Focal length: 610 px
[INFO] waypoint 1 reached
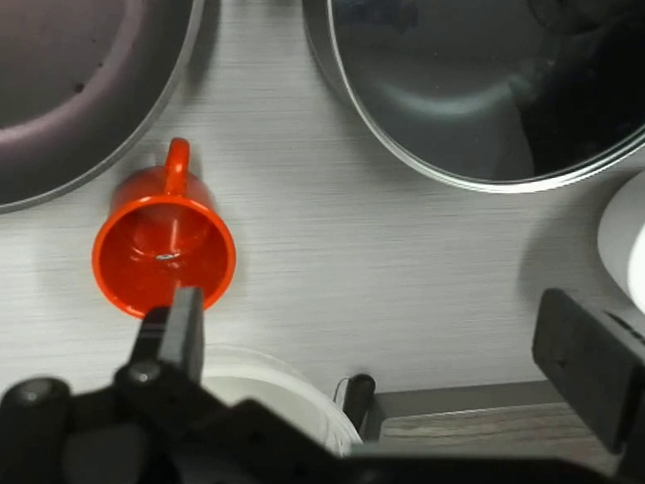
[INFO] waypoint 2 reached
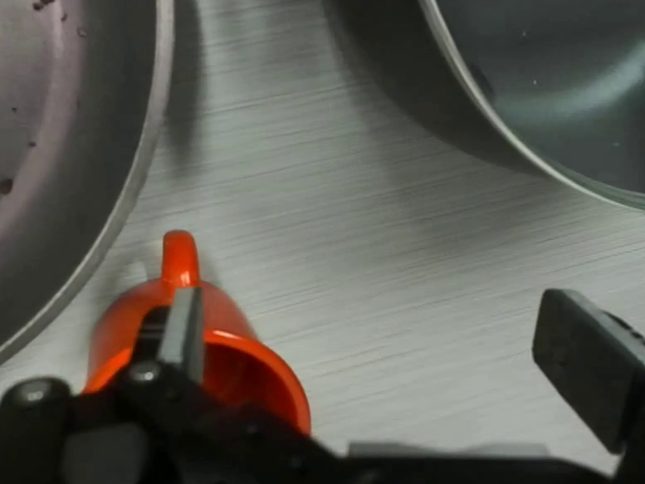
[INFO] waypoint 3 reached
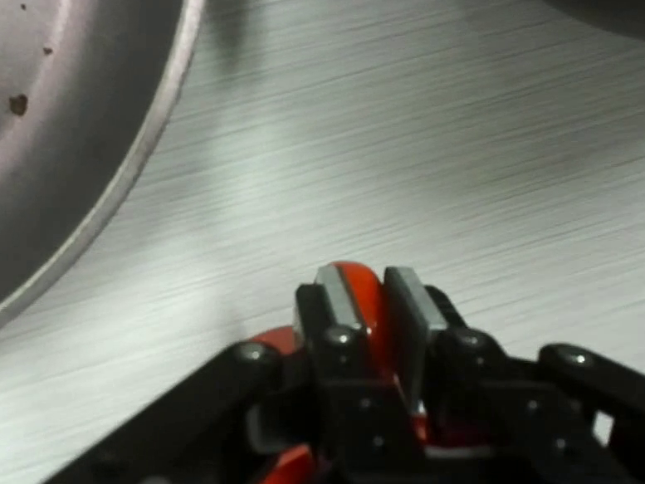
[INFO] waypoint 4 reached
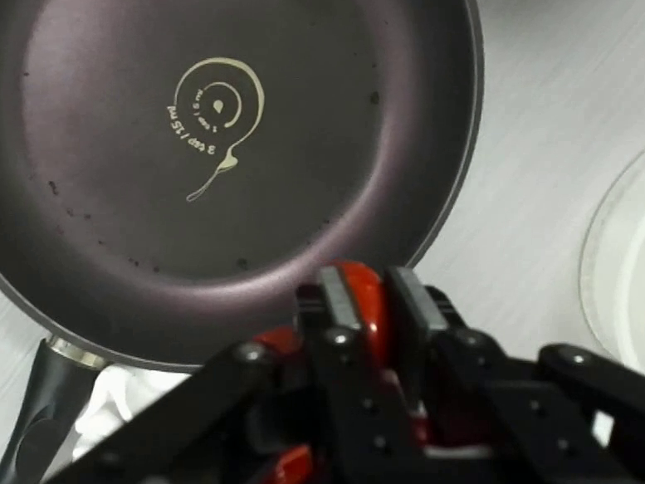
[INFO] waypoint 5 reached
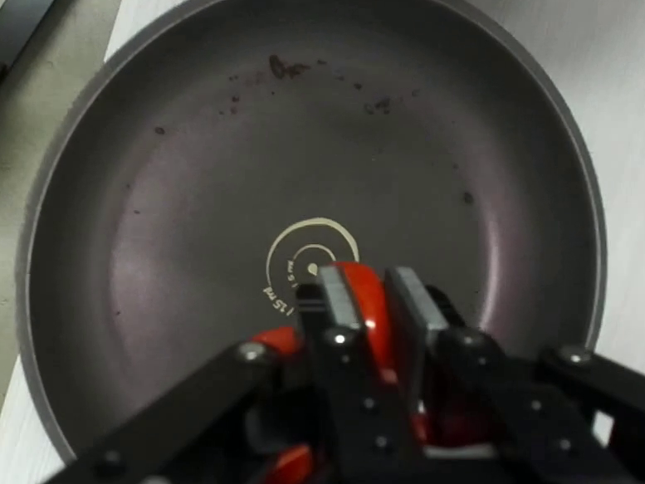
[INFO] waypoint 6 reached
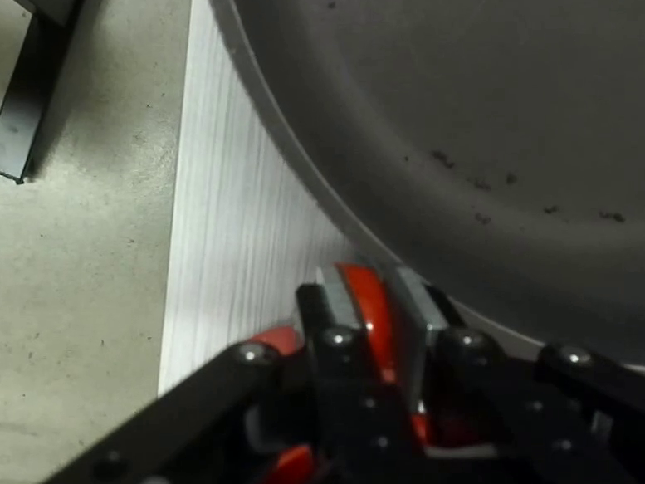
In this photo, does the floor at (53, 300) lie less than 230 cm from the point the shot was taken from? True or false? True
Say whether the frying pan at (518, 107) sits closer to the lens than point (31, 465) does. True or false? True
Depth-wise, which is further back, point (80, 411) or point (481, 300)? point (80, 411)
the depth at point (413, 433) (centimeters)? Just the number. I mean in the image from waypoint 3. 9.5
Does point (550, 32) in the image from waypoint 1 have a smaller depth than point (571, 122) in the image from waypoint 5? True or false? False
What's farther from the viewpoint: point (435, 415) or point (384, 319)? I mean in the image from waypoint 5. point (384, 319)
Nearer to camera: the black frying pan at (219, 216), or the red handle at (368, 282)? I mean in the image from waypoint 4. red handle
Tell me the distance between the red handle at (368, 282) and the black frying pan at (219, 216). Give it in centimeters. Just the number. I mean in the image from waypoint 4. 24.7
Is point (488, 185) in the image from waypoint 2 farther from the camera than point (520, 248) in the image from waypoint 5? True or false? False
